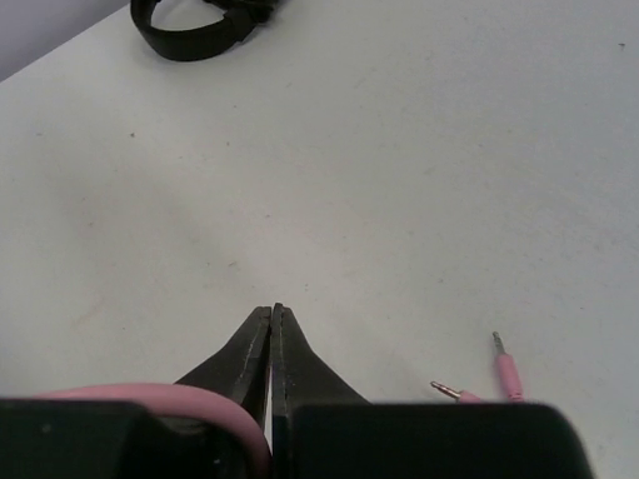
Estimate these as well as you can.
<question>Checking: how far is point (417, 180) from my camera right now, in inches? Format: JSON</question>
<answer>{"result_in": 13.7}</answer>
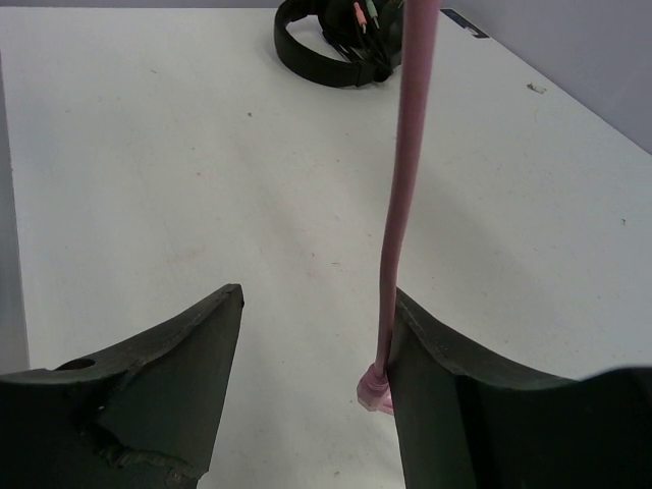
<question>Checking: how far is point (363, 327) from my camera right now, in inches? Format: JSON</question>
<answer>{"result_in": 11.0}</answer>
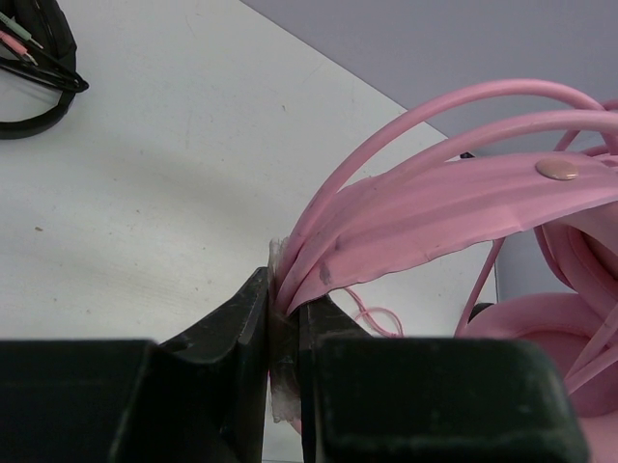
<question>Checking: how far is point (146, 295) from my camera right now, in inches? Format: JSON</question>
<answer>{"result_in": 17.9}</answer>
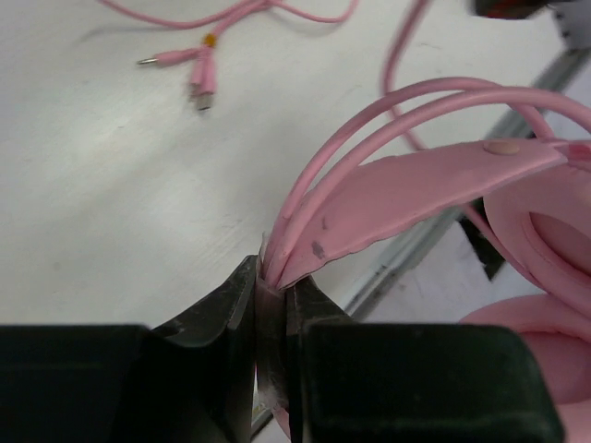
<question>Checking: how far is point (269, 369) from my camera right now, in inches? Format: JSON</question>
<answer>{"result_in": 4.7}</answer>
